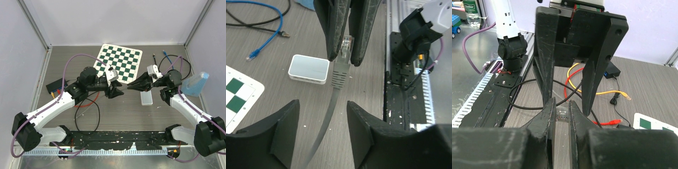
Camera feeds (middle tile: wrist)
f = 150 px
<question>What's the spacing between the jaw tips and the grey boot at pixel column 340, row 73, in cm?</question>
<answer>I estimate 4.0cm.</answer>
